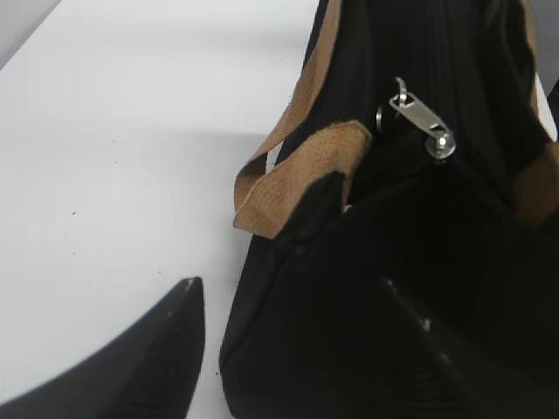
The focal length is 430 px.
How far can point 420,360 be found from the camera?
0.274ft

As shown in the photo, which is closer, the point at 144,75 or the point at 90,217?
the point at 90,217

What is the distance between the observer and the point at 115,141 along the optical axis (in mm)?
293

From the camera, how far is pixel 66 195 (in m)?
0.27

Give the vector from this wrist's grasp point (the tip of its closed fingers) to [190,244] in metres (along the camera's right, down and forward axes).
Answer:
(-0.056, -0.005, 0.133)

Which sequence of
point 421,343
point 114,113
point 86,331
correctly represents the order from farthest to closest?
point 114,113
point 86,331
point 421,343

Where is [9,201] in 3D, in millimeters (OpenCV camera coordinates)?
(-165, 2, 262)

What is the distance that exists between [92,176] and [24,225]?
47 mm

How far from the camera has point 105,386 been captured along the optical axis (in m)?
0.07

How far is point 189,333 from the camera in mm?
103

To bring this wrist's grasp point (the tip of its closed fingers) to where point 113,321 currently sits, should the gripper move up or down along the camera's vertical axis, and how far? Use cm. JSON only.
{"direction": "down", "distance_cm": 3.2}

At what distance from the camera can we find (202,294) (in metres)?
0.11

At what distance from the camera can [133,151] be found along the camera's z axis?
0.951ft

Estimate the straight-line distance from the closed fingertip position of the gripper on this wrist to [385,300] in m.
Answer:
0.03

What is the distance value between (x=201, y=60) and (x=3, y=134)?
14.9 centimetres

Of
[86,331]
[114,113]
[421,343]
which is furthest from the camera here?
[114,113]

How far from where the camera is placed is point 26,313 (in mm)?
225

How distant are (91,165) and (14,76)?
114 mm

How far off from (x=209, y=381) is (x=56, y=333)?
0.08 metres

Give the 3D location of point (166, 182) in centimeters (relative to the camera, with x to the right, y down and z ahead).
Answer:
(-7.5, -1.0, 27.7)

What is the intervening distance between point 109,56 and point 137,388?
0.33 metres

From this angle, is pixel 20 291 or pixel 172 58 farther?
pixel 172 58

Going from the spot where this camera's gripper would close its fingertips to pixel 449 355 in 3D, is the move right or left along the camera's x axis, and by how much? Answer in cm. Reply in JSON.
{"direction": "right", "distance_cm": 2.8}

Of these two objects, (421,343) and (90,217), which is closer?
(421,343)

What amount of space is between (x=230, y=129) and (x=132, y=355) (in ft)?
0.78

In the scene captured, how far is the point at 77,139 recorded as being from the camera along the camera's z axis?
293mm

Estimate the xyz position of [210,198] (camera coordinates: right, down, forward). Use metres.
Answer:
(-0.045, 0.001, 0.271)
